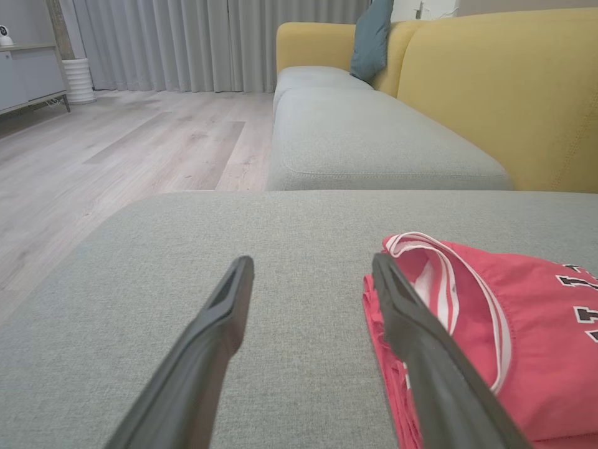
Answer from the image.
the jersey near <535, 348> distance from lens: 19.4cm.
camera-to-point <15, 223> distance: 107.7cm.
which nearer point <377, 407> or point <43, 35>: Point <377, 407>.
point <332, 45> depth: 248.3cm.
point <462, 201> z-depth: 44.3cm.
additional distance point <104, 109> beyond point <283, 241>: 229.2cm.
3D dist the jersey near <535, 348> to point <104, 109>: 322.2cm.
